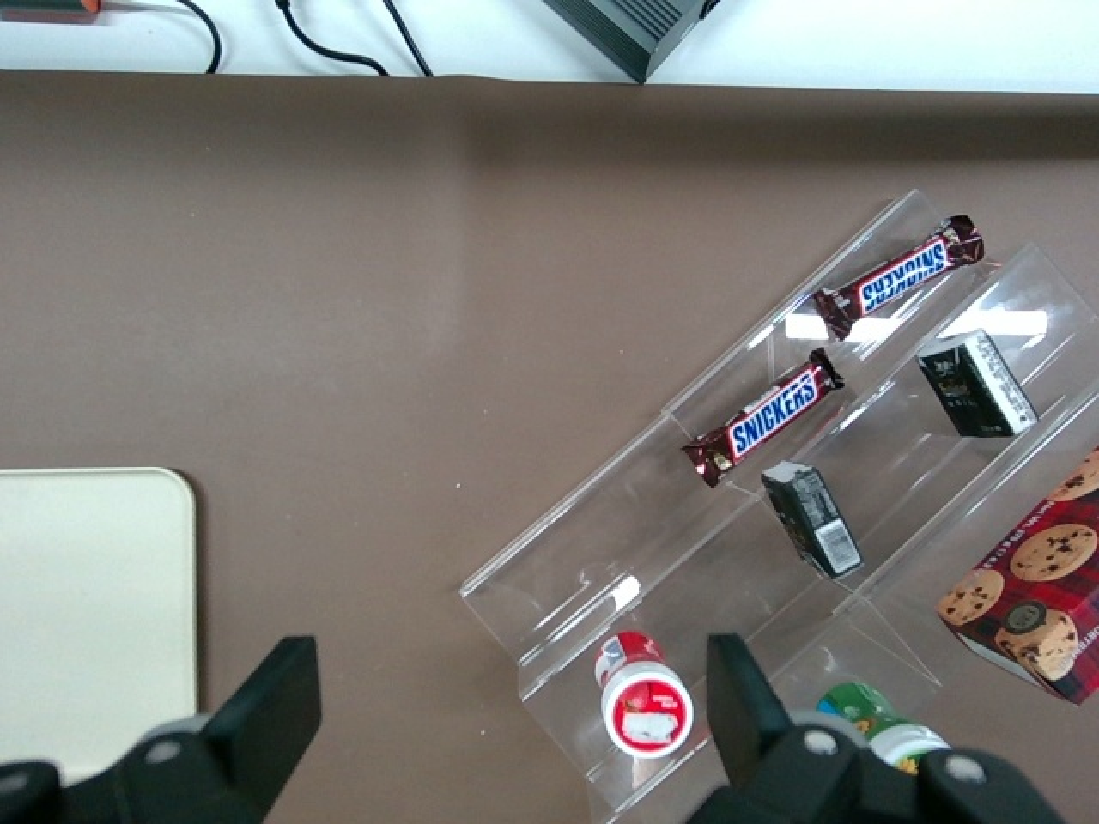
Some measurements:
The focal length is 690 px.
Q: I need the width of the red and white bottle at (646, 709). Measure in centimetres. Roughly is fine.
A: 5 cm
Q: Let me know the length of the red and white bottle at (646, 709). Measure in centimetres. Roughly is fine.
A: 8 cm
